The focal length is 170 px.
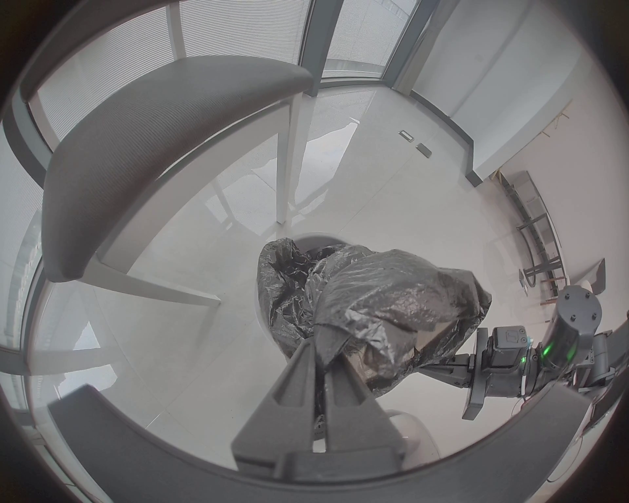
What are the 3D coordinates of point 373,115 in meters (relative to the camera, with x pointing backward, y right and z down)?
(-1.013, 0.448, -1.031)

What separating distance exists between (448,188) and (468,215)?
22.6 centimetres

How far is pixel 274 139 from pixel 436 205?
92.1cm

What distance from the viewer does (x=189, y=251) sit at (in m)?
0.465

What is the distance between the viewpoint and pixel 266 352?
42.6 cm

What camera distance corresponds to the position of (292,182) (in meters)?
0.633

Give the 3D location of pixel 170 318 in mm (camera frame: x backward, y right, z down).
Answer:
(-390, -427, 196)

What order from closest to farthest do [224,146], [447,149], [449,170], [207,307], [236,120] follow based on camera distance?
1. [236,120]
2. [224,146]
3. [207,307]
4. [449,170]
5. [447,149]

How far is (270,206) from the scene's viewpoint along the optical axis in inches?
22.66

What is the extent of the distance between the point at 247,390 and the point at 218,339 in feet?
0.563

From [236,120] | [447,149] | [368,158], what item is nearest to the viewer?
[236,120]

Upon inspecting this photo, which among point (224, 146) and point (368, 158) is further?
point (368, 158)

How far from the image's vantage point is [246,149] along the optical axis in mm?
196

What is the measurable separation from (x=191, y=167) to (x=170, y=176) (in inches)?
0.93

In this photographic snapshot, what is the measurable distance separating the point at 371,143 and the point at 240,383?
1229mm

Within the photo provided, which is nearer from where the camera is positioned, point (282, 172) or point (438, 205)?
point (282, 172)

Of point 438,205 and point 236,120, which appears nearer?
point 236,120

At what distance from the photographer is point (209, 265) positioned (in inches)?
18.44

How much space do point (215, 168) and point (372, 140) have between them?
1013 mm

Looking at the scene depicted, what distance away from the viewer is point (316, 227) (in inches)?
23.19

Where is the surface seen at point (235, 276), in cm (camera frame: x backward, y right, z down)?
(-47.7, -23.4, 7.4)

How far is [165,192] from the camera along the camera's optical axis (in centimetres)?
11.6

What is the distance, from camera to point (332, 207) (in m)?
0.631
